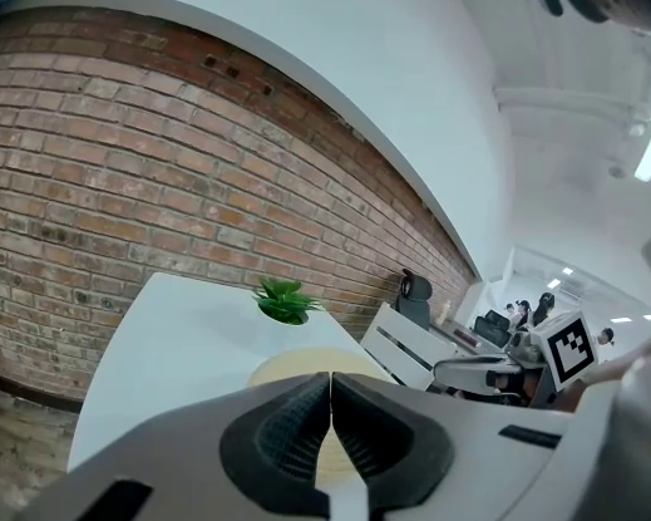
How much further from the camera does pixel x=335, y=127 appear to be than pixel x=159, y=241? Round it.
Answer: 18cm.
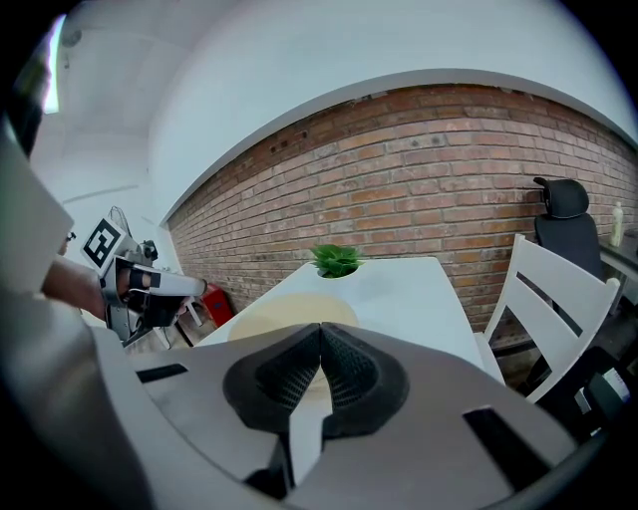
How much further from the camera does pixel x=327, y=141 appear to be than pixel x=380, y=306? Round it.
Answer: 23cm.
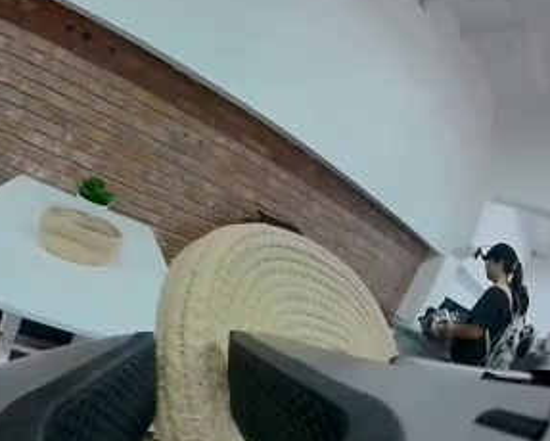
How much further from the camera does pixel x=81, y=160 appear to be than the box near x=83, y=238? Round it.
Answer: 41cm.
